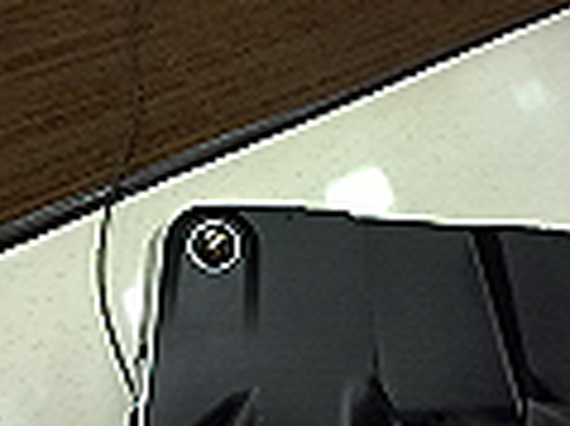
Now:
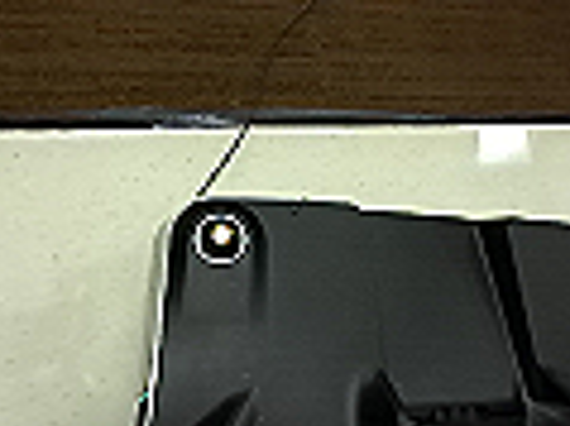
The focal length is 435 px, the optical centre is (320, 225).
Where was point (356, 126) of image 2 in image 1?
[257, 142]
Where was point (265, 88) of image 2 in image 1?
[147, 139]
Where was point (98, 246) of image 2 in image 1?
[36, 385]
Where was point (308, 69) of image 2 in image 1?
[184, 101]
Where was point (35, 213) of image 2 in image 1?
out of view
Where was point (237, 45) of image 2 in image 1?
[97, 105]
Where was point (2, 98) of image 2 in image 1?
out of view
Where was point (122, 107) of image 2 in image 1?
out of view
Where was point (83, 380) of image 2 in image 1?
out of view
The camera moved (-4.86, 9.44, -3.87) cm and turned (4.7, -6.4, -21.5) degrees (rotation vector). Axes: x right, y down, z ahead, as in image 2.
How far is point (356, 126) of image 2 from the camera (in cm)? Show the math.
Match in image 1: (257, 142)
Lens distortion: small
Without the rotation = (257, 142) rotated by (-4.7, 6.4, 21.5) degrees = (333, 170)
Disparity in y = 170 - 126 = 44 px
Pixels from centre = 170 - 225 = -55 px
Depth = (focal length * move down - pixels from centre * move ahead) / disparity = (435 * 9.44 - (-55) * (-3.87)) / 44 = (4106.4 - 212.85) / 44 = 3893.55 / 44 = 88.5 cm
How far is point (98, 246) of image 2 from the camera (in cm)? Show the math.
Match in image 1: (36, 385)
Lens distortion: small
Without the rotation = (36, 385) rotated by (-4.7, 6.4, 21.5) degrees = (52, 310)
Disparity in y = 310 - 246 = 64 px
Pixels from centre = 310 - 225 = 85 px
Depth = (focal length * move down - pixels from centre * move ahead) / disparity = (435 * 9.44 - 85 * (-3.87)) / 64 = (4106.4 - (-328.95)) / 64 = 4435.35 / 64 = 69.3 cm
